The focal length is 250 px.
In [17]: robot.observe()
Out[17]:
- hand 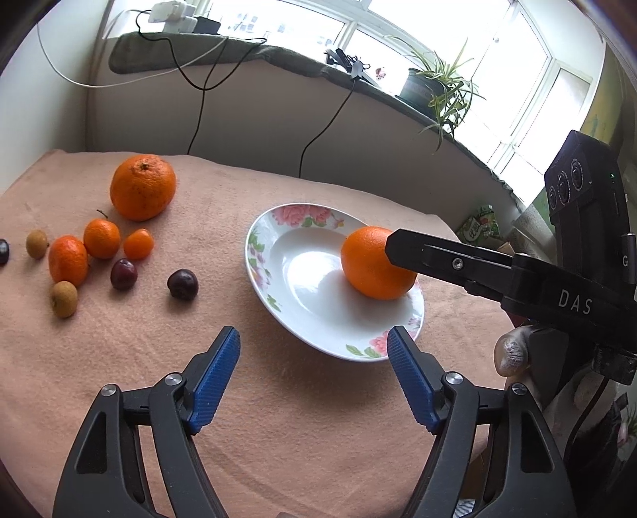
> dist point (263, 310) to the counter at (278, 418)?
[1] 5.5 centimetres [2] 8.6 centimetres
[2]
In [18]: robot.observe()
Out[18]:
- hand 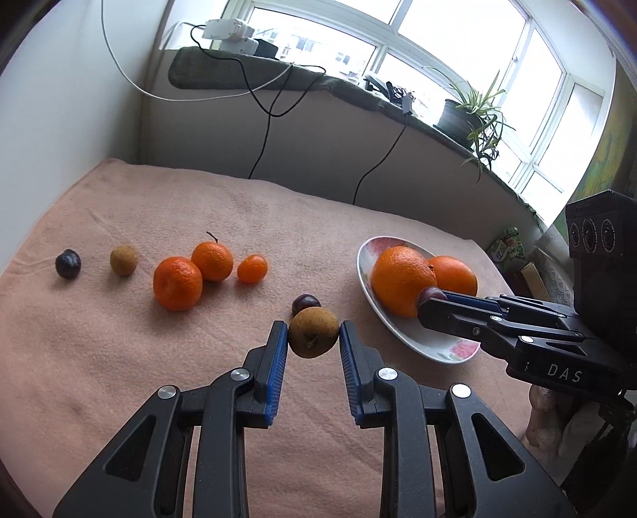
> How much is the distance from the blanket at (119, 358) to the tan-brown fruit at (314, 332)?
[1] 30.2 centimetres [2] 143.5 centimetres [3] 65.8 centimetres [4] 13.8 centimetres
[4]
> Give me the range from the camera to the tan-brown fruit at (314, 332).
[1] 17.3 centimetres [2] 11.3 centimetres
[2]
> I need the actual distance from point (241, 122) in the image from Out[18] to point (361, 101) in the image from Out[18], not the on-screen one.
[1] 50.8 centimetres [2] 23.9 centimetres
[2]
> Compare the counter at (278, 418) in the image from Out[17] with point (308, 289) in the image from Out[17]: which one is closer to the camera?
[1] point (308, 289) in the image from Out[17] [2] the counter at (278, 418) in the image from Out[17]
[2]
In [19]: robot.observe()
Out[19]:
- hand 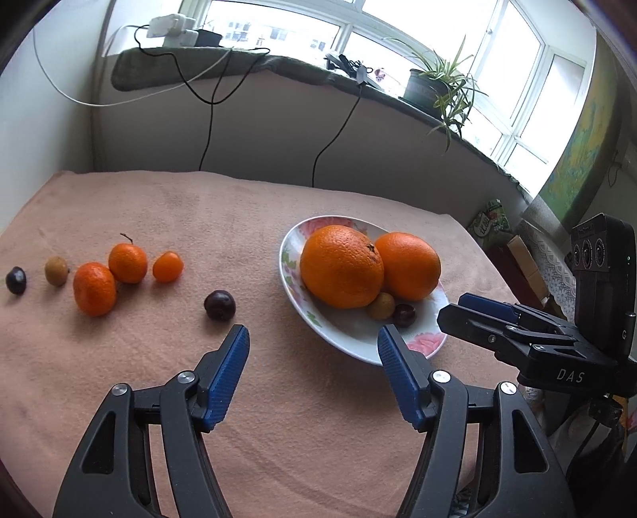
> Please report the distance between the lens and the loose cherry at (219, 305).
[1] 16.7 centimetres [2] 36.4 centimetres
[1]
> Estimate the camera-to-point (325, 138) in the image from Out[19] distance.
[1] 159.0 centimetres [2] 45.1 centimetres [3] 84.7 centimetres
[2]
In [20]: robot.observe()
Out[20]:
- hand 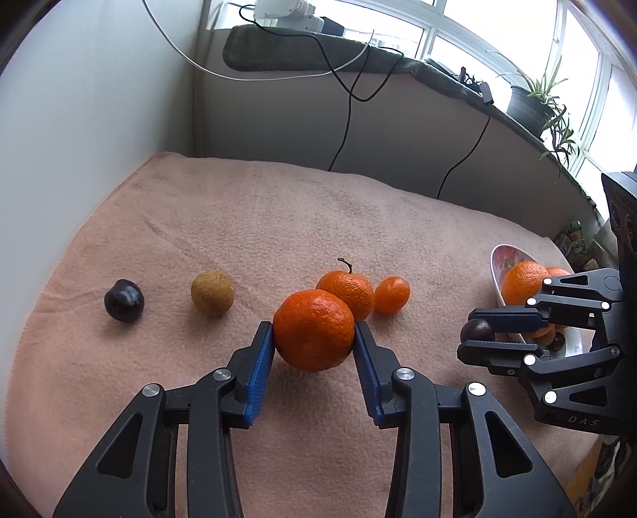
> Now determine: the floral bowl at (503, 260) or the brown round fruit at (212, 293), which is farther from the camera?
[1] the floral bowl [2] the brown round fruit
[1]
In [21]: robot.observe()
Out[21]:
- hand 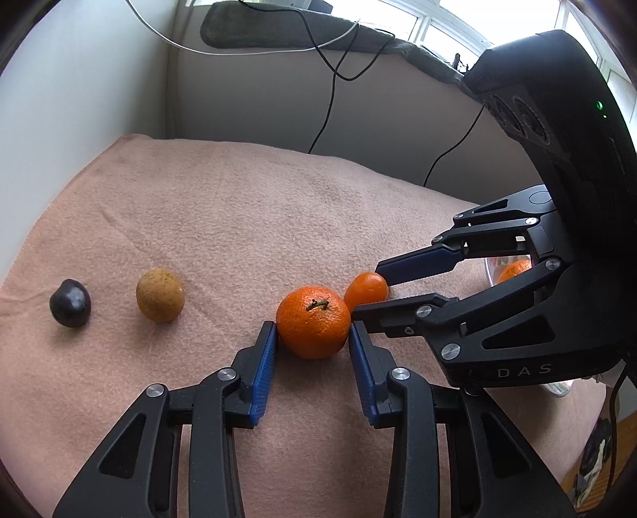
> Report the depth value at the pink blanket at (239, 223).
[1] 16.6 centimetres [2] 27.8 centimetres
[1]
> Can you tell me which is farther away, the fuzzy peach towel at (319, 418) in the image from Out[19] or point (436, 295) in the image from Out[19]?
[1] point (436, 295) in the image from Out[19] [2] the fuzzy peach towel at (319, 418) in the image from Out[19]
[1]
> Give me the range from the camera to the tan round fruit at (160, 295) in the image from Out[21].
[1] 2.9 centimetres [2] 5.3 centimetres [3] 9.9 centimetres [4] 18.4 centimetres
[3]
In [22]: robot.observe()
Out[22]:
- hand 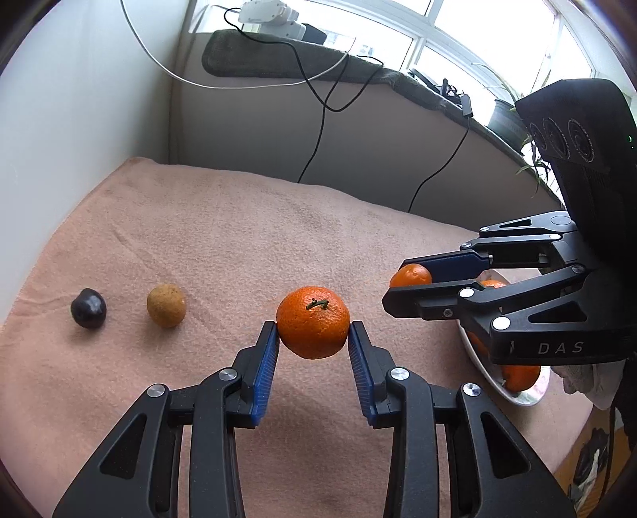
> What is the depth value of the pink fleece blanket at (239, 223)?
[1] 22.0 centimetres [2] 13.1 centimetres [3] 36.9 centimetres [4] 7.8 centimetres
[1]
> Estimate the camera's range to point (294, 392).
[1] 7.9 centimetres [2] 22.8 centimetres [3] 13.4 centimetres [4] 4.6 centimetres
[3]
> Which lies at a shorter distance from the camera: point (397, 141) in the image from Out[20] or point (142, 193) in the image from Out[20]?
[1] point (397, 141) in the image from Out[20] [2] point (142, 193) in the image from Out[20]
[2]
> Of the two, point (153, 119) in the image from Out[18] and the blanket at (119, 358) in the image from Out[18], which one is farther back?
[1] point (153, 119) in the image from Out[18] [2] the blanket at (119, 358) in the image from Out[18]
[1]
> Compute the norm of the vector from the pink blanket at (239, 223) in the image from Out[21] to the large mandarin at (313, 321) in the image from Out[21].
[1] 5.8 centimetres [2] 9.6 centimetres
[2]
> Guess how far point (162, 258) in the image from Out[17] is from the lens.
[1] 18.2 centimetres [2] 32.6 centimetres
[1]
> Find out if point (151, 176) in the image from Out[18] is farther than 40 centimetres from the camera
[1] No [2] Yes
[1]
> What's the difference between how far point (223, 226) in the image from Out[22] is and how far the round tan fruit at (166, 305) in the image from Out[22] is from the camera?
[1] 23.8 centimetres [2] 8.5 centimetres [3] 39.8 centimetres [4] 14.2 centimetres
[2]
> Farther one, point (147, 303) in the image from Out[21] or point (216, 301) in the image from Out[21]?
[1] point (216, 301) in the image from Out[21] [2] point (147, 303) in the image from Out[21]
[1]
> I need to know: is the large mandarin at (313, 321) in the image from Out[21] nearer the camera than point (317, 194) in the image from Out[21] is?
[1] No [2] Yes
[2]
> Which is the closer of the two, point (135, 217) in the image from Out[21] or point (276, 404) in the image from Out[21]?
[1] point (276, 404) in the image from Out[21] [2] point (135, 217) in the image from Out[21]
[1]
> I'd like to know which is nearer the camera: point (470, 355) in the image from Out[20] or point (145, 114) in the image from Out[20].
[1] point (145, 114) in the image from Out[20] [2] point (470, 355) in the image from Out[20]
[2]
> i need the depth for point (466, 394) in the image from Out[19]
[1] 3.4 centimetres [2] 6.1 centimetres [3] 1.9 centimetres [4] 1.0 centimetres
[2]
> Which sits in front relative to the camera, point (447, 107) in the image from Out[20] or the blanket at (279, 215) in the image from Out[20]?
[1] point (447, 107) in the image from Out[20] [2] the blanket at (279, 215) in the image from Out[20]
[2]
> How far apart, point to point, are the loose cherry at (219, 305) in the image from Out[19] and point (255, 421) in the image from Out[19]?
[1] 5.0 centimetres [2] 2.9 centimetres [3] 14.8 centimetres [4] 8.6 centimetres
[4]
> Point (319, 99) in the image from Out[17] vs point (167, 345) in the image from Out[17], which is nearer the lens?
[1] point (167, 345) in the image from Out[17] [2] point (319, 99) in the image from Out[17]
[1]
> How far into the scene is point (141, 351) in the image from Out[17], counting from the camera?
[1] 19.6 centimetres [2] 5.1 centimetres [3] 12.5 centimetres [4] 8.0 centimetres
[3]
